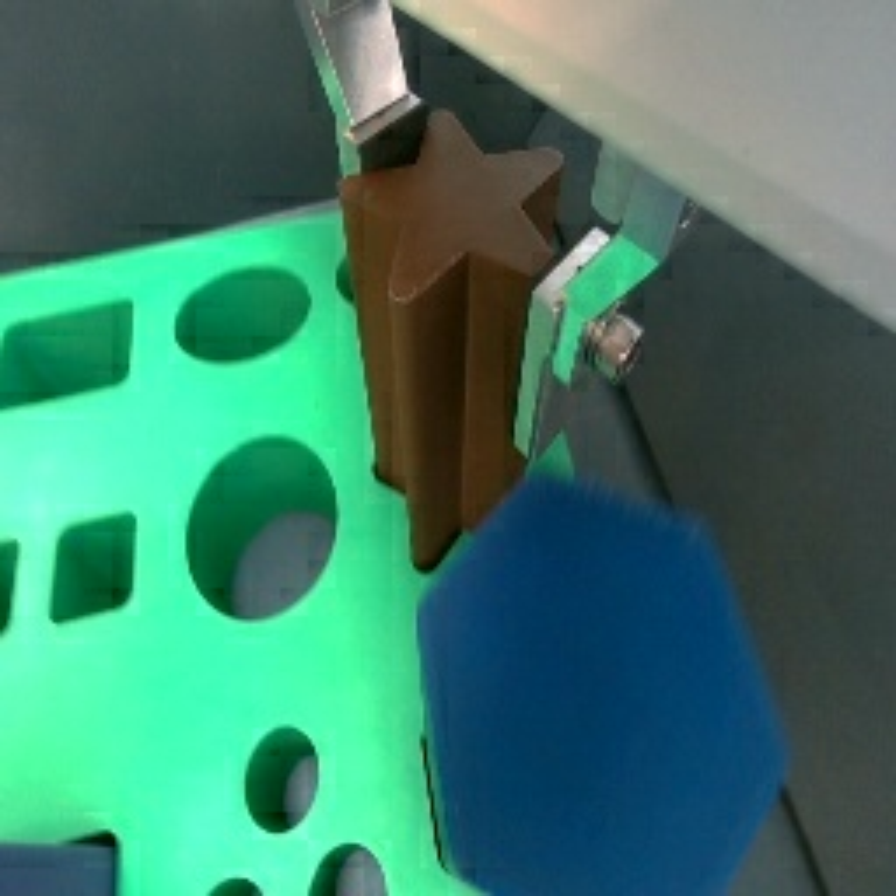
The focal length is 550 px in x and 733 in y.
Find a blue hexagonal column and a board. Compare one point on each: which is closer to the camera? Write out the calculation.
Blue hexagonal column: pixel (593, 719), depth ≈ 7.1 cm
Board: pixel (141, 456), depth ≈ 20.1 cm
Comparison: 7.1 < 20.1
Answer: blue hexagonal column
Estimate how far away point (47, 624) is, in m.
0.178
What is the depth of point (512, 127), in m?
0.331
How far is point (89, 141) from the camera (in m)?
0.277
